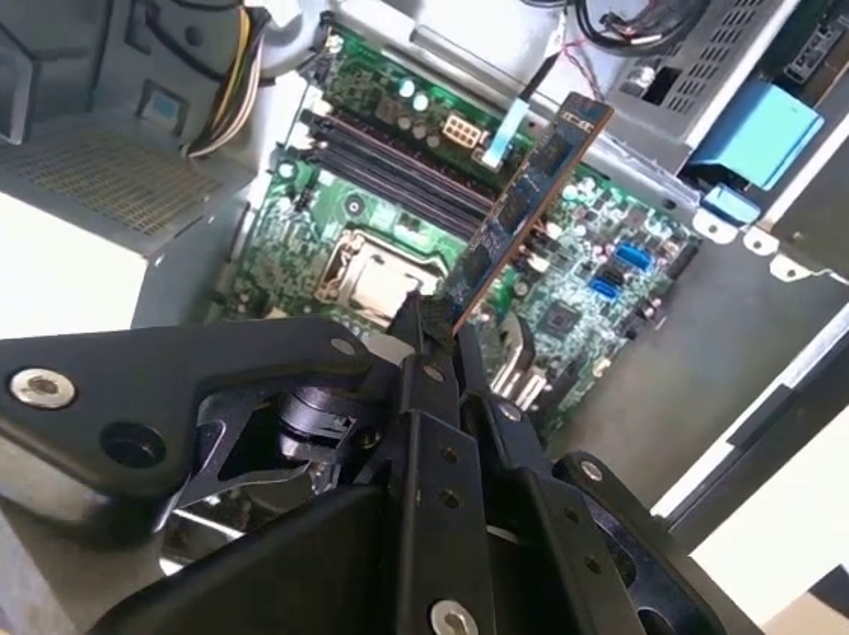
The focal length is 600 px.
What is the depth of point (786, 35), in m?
0.19
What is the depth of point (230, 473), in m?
0.10
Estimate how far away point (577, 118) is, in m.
0.14
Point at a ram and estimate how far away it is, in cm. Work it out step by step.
Pixel: (525, 204)
Edges: (453, 304), (593, 99)
Size in the image = √((593 − 453)² + (304 − 99)²) = 248 px
Physical size ≈ 5.8 cm
Depth = focal length × physical size ÷ size in the image = 600 × 5.8 ÷ 248 = 14.0 cm
